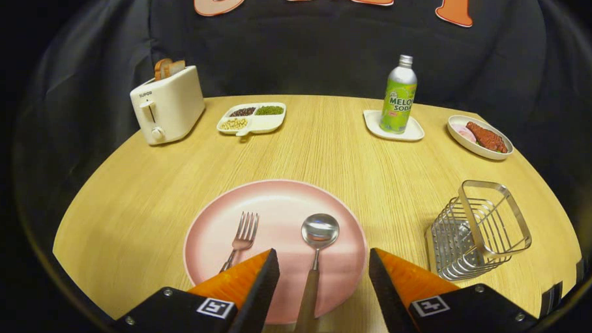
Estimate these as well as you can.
Report the depth value at the white toaster.
15.0 in

How far does the camera sit from the pink plate?
10.6 in

Compute the depth of the soda bottle in camera coordinates.
14.1 in

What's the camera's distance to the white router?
not visible

Find the spoon and give the pixel.
(315, 262)

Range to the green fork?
not in view

